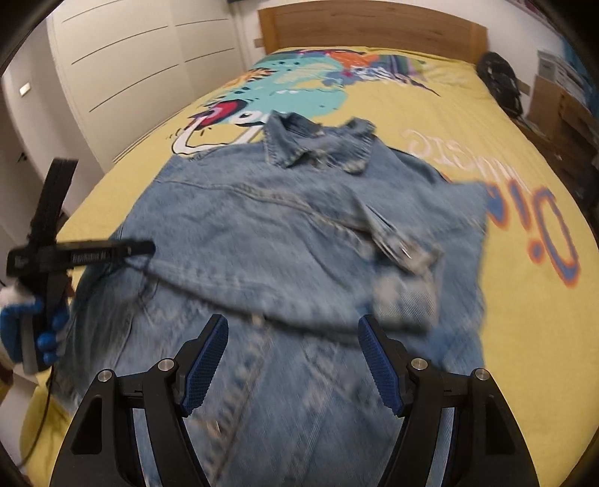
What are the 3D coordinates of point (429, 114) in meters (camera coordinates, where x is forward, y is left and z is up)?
(0.422, -0.329, 0.351)

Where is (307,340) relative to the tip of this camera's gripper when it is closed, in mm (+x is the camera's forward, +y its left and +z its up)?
(39, -7, -28)

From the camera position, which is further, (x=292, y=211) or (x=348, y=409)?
(x=292, y=211)

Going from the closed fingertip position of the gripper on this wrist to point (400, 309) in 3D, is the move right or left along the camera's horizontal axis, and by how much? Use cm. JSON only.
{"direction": "right", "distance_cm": 7.2}

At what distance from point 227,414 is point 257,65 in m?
1.492

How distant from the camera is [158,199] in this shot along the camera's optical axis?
278mm

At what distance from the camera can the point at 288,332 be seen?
17.5 centimetres

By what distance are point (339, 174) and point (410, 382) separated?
26.0cm

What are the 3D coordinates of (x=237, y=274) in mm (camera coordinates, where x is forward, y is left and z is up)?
(207, 53, -16)

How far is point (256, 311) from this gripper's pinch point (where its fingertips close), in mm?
61

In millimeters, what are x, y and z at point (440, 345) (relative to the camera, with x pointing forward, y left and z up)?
(134, -103, -63)

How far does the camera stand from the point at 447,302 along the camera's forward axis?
0.492 ft

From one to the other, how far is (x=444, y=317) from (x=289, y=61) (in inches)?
53.65

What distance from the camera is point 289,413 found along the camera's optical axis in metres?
0.137

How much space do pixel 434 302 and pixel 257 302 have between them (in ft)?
0.460

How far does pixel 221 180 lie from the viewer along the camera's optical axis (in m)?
0.271

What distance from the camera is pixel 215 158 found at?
34.4 cm

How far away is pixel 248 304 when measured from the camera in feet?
0.603

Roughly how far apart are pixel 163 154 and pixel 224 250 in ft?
1.342

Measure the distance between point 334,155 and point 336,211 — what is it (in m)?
0.117

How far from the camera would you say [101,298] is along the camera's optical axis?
0.231 meters

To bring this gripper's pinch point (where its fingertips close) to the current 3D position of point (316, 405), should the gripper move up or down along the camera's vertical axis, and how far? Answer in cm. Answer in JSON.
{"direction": "down", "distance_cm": 6.8}

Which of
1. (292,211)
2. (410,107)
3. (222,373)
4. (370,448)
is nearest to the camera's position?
(370,448)

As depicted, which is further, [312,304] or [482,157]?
[482,157]

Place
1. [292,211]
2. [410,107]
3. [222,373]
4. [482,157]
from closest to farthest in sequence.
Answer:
[222,373] → [292,211] → [482,157] → [410,107]

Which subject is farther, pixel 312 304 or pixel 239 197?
pixel 239 197

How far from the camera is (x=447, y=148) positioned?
32.1 cm
